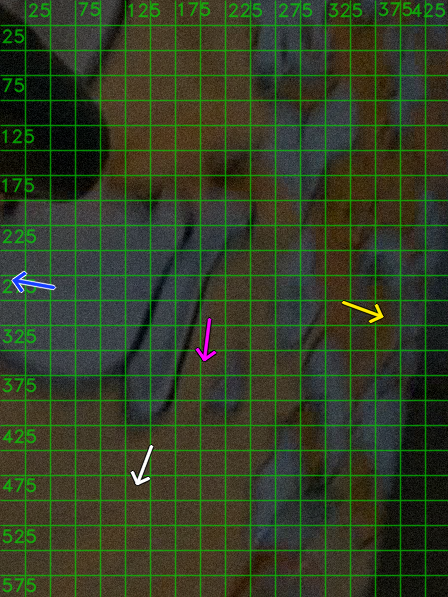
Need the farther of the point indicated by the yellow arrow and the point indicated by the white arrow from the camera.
point indicated by the yellow arrow
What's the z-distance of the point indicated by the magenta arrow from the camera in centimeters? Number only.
39
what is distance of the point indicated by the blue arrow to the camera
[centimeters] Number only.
29
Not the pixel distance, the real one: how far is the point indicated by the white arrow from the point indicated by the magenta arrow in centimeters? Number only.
7
